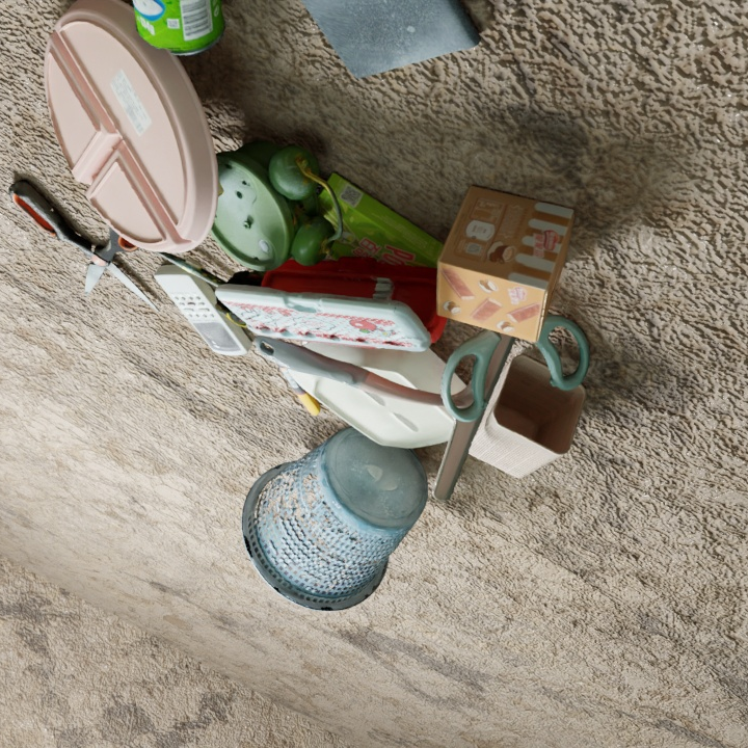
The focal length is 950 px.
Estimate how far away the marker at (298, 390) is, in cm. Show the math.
Opposite edges: (279, 370), (319, 413)
Actual size across the line of sight: about 7.5 cm
Size in the image = sqrt((319 - 279)^2 + (413 - 370)^2) = 59 px
Distance = focal length * actual size / size in the image = 950 * 7.5 / 59 = 120.8 cm
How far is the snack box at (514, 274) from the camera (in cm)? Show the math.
Opposite edges: (521, 196), (481, 328)
Actual size across the line of sight: about 12.0 cm
Size in the image = sqrt((521 - 481)^2 + (328 - 196)^2) = 138 px
Distance = focal length * actual size / size in the image = 950 * 12.0 / 138 = 82.6 cm
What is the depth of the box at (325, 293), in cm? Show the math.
Opposite edges: (217, 296), (446, 319)
Actual size across the line of sight: about 21.3 cm
Size in the image = sqrt((446 - 217)^2 + (319 - 296)^2) = 230 px
Distance = focal length * actual size / size in the image = 950 * 21.3 / 230 = 88.0 cm
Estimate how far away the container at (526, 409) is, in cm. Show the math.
Opposite edges: (544, 364), (494, 466)
Actual size across the line of sight: about 12.3 cm
Size in the image = sqrt((544 - 494)^2 + (466 - 364)^2) = 114 px
Distance = focal length * actual size / size in the image = 950 * 12.3 / 114 = 102.5 cm
